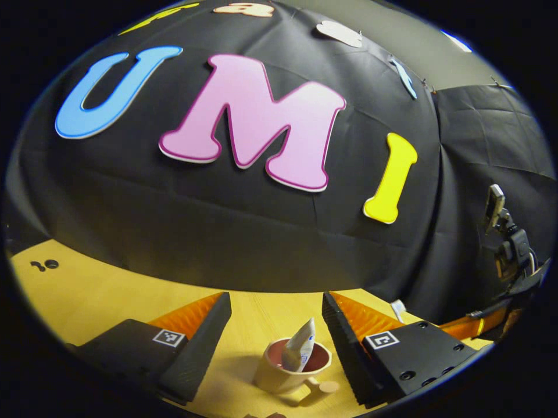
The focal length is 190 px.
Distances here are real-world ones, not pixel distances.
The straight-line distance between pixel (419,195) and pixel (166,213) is 79.2cm.
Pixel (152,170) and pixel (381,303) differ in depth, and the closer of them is pixel (152,170).
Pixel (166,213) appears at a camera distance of 32.2cm.
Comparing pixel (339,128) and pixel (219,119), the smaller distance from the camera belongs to pixel (219,119).
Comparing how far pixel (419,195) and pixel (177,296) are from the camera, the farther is pixel (419,195).
